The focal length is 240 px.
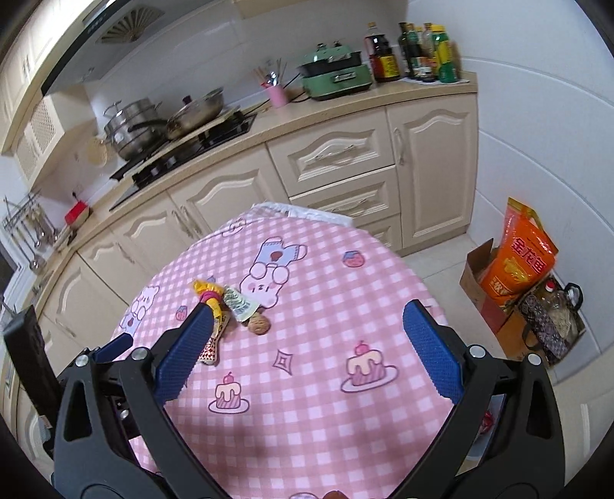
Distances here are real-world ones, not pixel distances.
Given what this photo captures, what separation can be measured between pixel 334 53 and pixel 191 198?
72.6 centimetres

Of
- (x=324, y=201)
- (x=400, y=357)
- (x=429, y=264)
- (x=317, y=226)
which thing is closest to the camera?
(x=400, y=357)

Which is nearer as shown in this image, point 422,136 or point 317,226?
point 317,226

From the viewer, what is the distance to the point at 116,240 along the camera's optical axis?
842 millimetres

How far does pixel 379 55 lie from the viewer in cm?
75.3

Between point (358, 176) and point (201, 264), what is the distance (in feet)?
2.011

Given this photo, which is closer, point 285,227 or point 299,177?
point 285,227

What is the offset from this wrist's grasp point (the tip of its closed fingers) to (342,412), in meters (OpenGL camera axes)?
(0.030, -0.123, -0.041)

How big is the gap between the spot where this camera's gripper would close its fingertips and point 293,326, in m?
0.147

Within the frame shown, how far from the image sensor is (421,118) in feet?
2.239

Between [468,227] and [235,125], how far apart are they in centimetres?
124.8

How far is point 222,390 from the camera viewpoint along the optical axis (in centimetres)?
21.6

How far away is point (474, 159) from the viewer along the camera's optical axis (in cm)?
79.4

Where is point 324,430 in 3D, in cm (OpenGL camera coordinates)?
(1.4, -17.5, -16.0)

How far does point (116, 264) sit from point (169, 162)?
644mm

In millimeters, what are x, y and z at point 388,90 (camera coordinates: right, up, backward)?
(276, 506, -675)

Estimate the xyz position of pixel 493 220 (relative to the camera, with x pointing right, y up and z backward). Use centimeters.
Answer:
(81.6, 7.3, -81.5)

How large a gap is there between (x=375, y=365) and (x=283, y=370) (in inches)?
3.74

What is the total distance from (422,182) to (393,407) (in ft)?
2.854

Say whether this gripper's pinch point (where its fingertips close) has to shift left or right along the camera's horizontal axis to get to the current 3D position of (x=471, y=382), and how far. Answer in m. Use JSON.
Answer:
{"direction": "right", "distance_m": 0.048}

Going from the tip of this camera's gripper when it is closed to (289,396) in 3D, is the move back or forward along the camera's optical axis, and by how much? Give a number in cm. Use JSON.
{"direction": "forward", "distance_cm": 6.7}

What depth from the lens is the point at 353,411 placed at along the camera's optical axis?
0.168m

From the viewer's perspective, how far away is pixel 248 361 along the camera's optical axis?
0.238 meters

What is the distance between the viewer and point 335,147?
736mm

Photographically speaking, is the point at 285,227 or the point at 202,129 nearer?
the point at 285,227

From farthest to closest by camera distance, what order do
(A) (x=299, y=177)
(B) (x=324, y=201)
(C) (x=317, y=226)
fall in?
(B) (x=324, y=201) > (A) (x=299, y=177) > (C) (x=317, y=226)

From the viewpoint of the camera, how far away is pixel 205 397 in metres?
0.212
